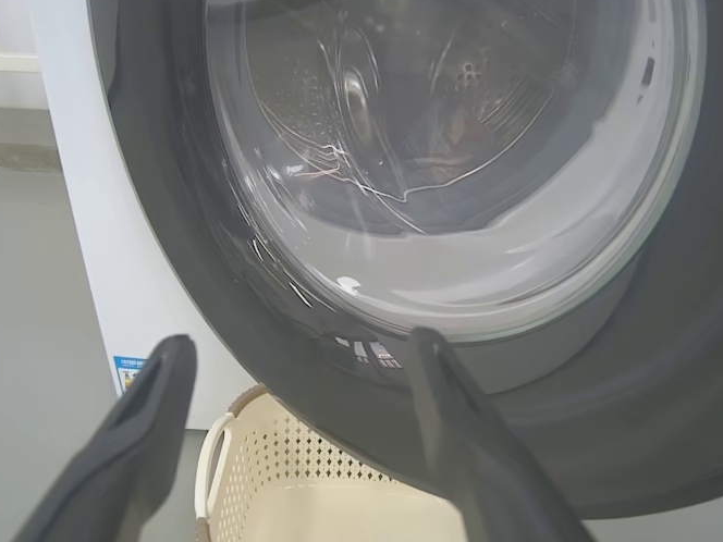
The surface at (1, 37) and the surface at (187, 318) differ in depth, and the closer of them is the surface at (187, 318).
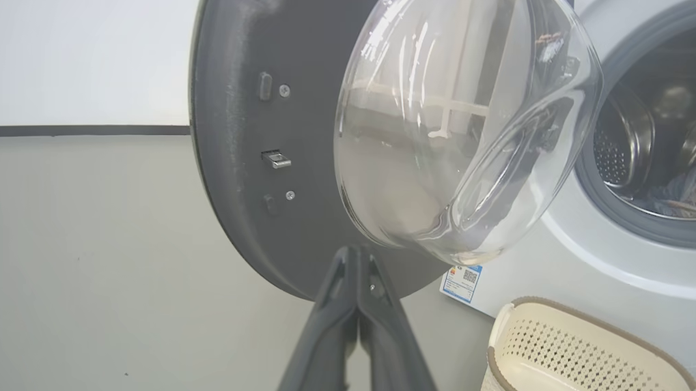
The surface at (578, 352) and the surface at (70, 245) differ in depth, and the closer of them is the surface at (578, 352).
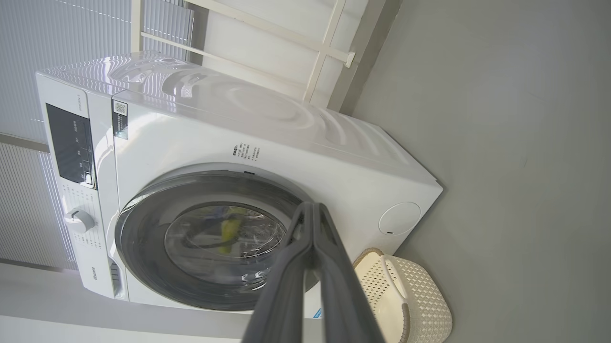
The surface at (416, 18) and the surface at (508, 177) differ in depth, and the closer of them is the surface at (508, 177).
